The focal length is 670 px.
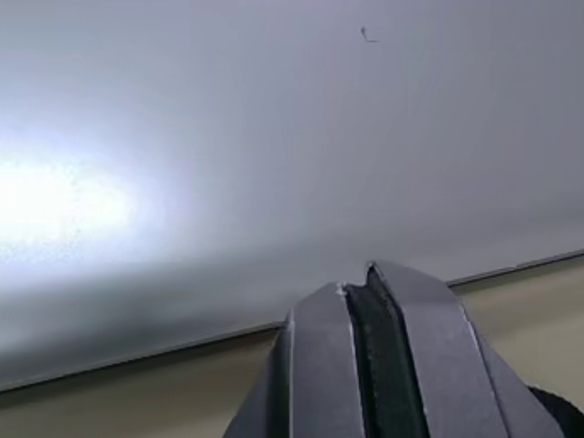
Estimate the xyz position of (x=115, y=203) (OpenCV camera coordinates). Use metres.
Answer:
(-0.030, -0.003, 0.113)

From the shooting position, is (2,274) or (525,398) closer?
(525,398)

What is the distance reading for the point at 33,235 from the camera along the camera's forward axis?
0.107 metres

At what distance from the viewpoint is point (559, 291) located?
0.543ft

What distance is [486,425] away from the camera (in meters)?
0.063

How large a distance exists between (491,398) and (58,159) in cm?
8.1

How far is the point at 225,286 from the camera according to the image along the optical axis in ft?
0.360

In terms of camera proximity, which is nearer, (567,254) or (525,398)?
(525,398)

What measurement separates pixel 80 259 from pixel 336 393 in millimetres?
56

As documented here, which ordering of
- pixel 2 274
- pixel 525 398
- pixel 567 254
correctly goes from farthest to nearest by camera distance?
pixel 567 254 > pixel 2 274 > pixel 525 398

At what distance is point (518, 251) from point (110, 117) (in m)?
0.086

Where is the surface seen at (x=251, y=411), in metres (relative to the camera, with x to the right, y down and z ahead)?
(-0.004, 0.020, 0.069)

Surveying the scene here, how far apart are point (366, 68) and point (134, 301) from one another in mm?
72

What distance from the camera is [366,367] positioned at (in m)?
0.071

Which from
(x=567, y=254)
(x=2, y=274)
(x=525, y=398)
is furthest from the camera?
(x=567, y=254)

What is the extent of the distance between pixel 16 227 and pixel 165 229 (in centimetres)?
2.4

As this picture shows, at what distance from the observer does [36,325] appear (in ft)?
0.331

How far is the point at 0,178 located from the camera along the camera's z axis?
110mm

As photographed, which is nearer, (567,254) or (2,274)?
(2,274)

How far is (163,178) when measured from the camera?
0.384 ft

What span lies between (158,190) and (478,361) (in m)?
0.066

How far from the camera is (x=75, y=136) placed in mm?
116

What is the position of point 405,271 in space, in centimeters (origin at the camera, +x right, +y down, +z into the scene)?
(1.5, 0.7, 8.9)
